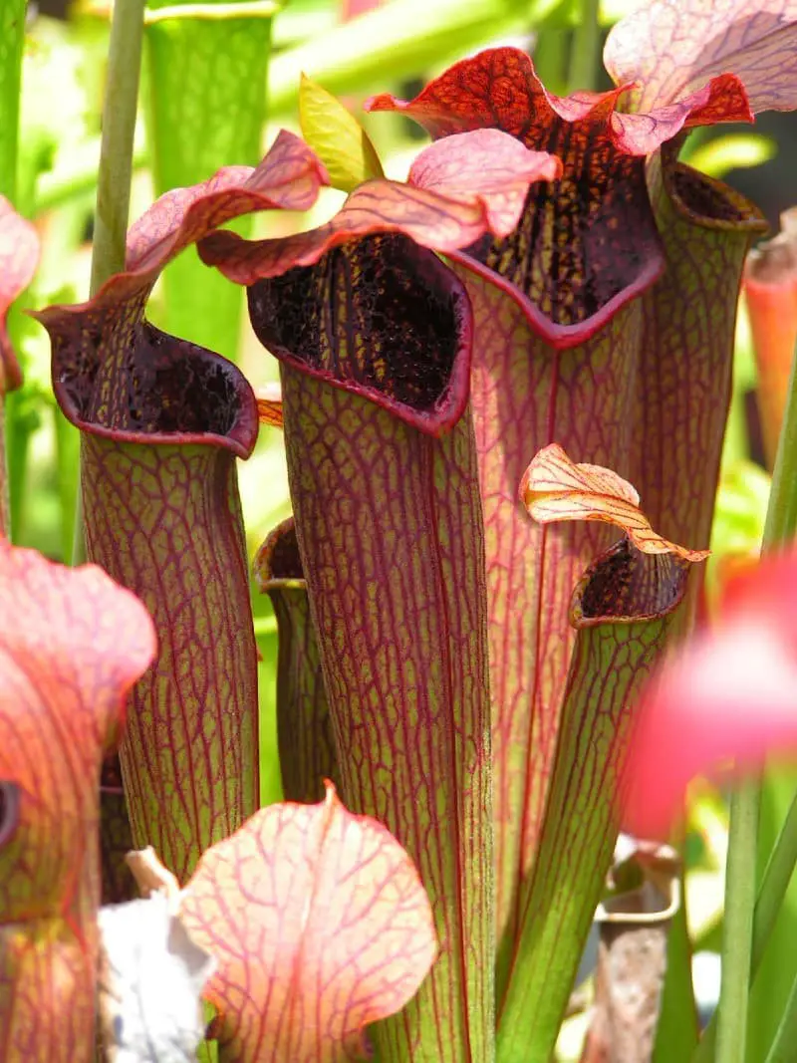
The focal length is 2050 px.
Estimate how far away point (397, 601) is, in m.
0.515
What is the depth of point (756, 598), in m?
0.360
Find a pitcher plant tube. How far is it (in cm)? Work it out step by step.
Position in the image: (174, 510)
Endpoints: (174, 191), (185, 877)
Size in pixels = √((185 − 174)² + (877 − 191)²) = 686 px
Real size ≈ 17.1 cm
Depth = focal length × real size ÷ size in pixels = 2050 × 17.1 ÷ 686 = 51.1 cm
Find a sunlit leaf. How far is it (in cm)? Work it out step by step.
Position in the image: (591, 501)
Endpoints: (527, 469), (705, 556)
Size in pixels = √((705 − 527)² + (556 − 469)²) = 198 px
Real size ≈ 4.8 cm
Depth = focal length × real size ÷ size in pixels = 2050 × 4.8 ÷ 198 = 49.7 cm
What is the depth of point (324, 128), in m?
0.511
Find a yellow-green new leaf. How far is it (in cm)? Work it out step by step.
Position in the image: (336, 137)
Endpoints: (302, 75), (364, 179)
Size in pixels = √((364 − 302)² + (179 − 75)²) = 121 px
Real size ≈ 3.1 cm
Depth = focal length × real size ÷ size in pixels = 2050 × 3.1 ÷ 121 = 52.5 cm
